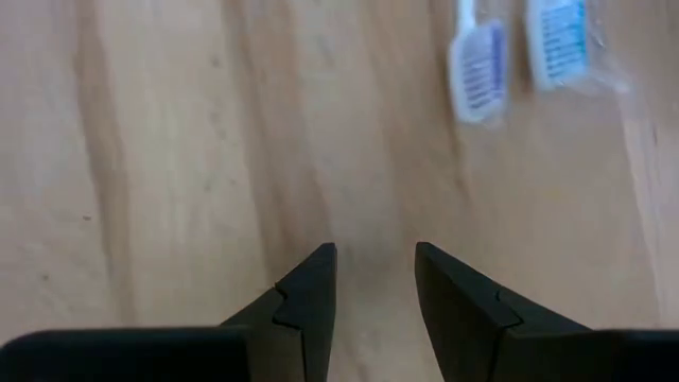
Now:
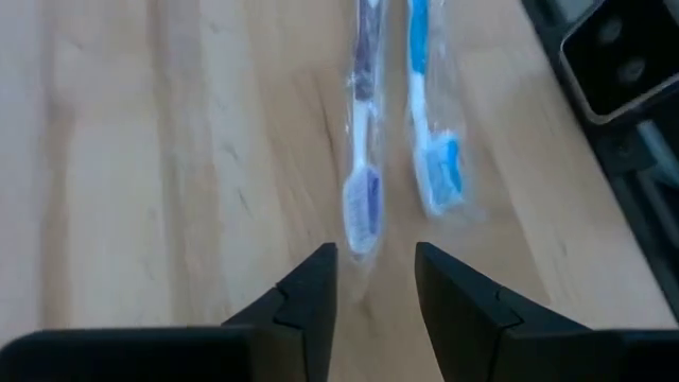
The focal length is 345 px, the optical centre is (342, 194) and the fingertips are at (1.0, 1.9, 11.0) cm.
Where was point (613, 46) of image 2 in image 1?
out of view
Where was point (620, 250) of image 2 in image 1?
out of view
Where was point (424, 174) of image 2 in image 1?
[538, 40]
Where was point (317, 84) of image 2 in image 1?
out of view
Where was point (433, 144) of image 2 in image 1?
[554, 5]
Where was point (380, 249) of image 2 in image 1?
[499, 118]
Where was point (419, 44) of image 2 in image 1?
out of view
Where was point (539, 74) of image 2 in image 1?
out of view
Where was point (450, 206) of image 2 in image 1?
[563, 80]
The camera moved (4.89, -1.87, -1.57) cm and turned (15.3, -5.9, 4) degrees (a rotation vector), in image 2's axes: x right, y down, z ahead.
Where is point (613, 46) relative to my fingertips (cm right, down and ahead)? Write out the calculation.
Same point in image 1: out of view, so can't triangulate
Depth by eye ≈ 12.8 cm
Right of the camera ≈ 10.2 cm
Down from the camera ≈ -5.6 cm
From the fingertips = (right, down, depth) − fingertips = (10.2, -5.6, 12.8) − (1.0, 1.9, 11.0) = (9.2, -7.5, 1.8) cm
Would closing now pinch that exact spot? no
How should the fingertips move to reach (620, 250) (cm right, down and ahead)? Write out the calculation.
Same point in image 1: out of view, so can't triangulate
Depth by eye ≈ 13.9 cm
Right of the camera ≈ 11.4 cm
Down from the camera ≈ 2.3 cm
From the fingertips = (right, down, depth) − fingertips = (11.4, 2.3, 13.9) − (1.0, 1.9, 11.0) = (10.4, 0.4, 2.9) cm
Would closing now pinch that exact spot? no
